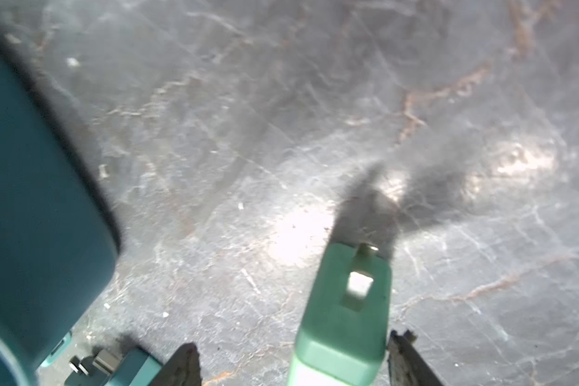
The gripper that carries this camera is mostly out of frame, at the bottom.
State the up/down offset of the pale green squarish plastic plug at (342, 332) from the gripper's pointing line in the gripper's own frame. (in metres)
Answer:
up: 0.009 meters
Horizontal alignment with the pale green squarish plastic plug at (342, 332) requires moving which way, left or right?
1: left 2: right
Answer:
2
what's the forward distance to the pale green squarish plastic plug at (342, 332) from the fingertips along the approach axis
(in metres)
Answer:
0.006 meters
